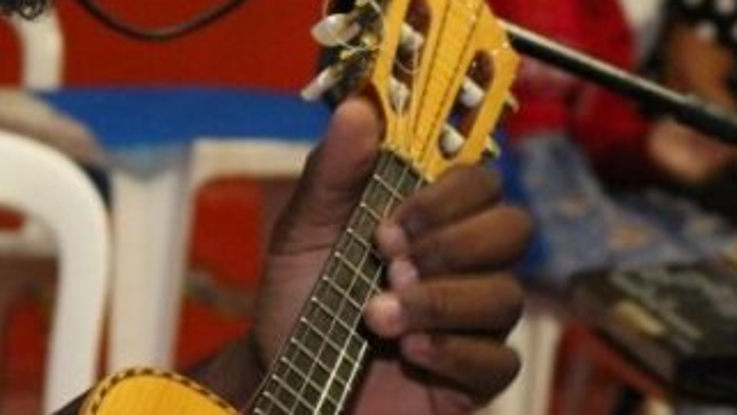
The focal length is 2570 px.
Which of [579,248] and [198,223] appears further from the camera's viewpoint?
[198,223]

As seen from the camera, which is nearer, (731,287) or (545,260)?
(731,287)

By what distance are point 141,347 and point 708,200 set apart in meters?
1.38

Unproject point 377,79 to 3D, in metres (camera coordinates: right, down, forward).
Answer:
(0.01, -0.09, 1.74)

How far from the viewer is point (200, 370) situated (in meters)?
1.89

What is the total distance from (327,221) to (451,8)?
0.58 feet

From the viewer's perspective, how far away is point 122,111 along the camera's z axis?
3991 millimetres

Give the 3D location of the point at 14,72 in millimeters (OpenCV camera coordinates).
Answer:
(-743, -286, 5396)

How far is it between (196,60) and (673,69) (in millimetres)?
1125

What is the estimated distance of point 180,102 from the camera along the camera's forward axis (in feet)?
13.6

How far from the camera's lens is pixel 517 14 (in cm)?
482

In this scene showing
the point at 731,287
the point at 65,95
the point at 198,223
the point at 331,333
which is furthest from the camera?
the point at 198,223

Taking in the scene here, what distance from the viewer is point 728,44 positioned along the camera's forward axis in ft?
16.5

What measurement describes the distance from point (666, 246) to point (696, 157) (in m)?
0.23

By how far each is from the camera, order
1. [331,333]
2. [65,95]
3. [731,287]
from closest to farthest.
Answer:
[331,333], [731,287], [65,95]

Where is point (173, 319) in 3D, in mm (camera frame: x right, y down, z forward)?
(-294, 169, 3874)

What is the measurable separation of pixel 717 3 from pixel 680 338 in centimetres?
253

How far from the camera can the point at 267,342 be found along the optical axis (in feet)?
5.91

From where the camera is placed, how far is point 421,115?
5.83ft

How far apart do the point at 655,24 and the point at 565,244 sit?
847 millimetres

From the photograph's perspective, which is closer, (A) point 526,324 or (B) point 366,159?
(B) point 366,159

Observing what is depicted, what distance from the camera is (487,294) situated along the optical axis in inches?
68.1

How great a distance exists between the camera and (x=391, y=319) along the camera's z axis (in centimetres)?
170
